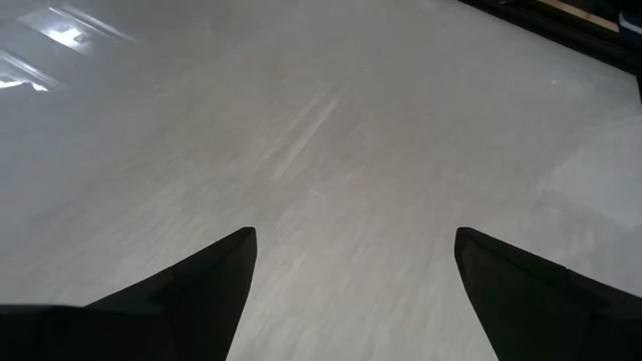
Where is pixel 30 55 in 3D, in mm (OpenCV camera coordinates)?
(-242, -106, 265)

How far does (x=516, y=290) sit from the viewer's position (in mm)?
77

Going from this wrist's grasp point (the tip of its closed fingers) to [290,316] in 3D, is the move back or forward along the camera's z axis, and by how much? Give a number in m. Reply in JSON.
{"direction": "forward", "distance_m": 0.079}

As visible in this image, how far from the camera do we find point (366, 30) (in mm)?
387

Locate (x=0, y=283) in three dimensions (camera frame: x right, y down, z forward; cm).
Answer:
(-17.1, 5.3, 17.0)

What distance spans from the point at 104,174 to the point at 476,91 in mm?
360

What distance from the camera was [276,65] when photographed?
0.317 m

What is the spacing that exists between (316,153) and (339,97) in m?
0.075

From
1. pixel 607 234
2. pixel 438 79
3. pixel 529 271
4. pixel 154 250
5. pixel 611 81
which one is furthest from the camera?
pixel 611 81

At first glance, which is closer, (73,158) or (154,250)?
(154,250)

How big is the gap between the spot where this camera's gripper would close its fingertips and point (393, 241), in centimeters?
12.9

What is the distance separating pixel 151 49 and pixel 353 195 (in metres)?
0.230

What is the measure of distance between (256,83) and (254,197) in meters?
0.122

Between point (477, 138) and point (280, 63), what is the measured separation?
20.6cm

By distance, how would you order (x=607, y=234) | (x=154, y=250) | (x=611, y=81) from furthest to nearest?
(x=611, y=81), (x=607, y=234), (x=154, y=250)

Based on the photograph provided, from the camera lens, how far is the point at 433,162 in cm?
28.2

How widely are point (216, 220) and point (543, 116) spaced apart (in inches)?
14.07

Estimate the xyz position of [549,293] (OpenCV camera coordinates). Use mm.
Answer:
(47, 23, 67)

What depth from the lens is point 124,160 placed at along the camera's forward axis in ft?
0.739

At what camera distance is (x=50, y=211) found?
7.73 inches

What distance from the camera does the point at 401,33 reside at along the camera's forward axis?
1.308ft

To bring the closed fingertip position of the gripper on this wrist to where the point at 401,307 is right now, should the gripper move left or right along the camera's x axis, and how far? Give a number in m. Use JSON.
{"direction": "right", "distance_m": 0.039}

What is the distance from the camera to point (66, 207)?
0.654 ft

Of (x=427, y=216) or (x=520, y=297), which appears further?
(x=427, y=216)

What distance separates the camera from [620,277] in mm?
250

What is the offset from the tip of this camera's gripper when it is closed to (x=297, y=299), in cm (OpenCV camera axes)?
(-2.6, 5.0, 8.5)

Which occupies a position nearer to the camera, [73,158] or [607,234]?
[73,158]
